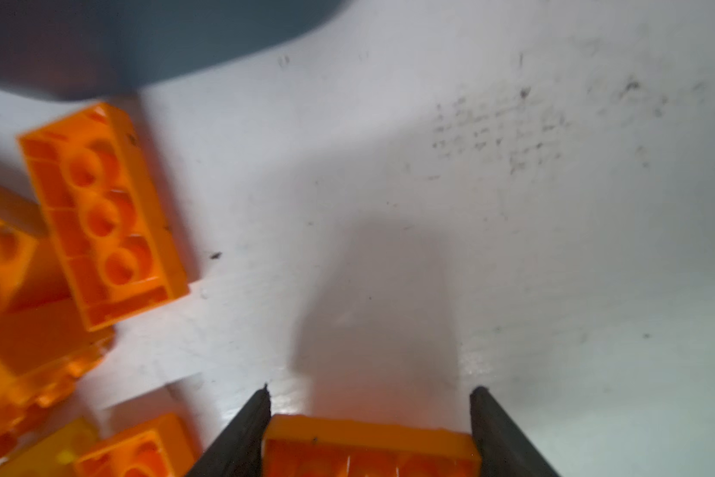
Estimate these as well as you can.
From the current fingertip position, the orange brick at <83, 155> is reached by moving 4 inches to the left, 3 inches up and 1 inch forward.
